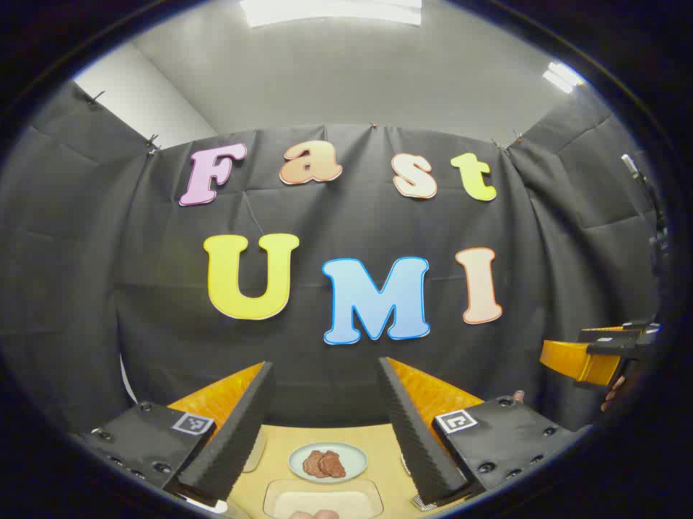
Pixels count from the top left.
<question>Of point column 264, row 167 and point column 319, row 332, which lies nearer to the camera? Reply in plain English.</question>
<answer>point column 319, row 332</answer>
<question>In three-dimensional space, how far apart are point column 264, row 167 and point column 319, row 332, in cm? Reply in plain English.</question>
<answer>It's about 77.3 centimetres.</answer>
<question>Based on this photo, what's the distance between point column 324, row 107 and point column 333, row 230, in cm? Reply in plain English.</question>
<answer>Just about 183.9 centimetres.</answer>
